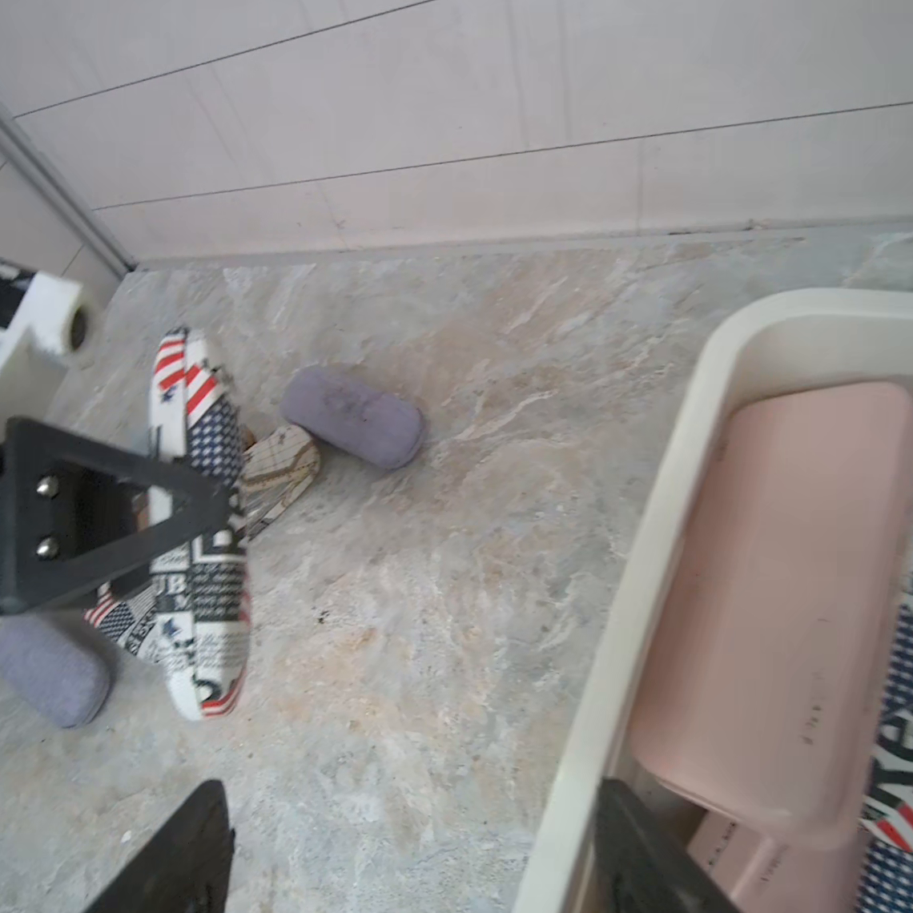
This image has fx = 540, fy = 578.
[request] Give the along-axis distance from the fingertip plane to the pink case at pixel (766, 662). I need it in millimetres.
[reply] 82 millimetres
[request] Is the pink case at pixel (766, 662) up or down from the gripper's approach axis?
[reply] Down
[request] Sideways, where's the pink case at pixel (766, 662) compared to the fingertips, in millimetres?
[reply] Right 125 millimetres
